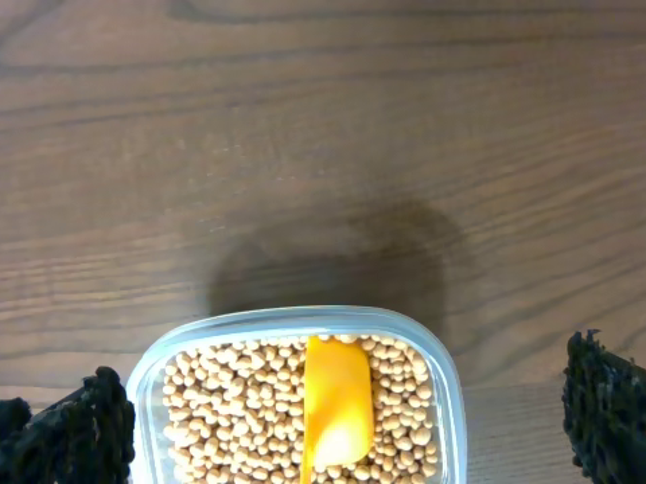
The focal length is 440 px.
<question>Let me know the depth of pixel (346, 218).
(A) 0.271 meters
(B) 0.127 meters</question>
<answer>A</answer>
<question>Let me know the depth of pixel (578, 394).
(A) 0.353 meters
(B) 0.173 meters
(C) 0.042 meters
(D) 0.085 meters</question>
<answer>D</answer>
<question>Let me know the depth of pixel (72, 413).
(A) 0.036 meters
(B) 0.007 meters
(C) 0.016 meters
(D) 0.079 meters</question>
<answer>D</answer>
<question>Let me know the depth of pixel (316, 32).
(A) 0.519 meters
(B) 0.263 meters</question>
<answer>B</answer>
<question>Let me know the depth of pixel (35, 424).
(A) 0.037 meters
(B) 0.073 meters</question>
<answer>B</answer>
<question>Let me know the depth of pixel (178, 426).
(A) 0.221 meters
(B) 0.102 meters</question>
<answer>A</answer>
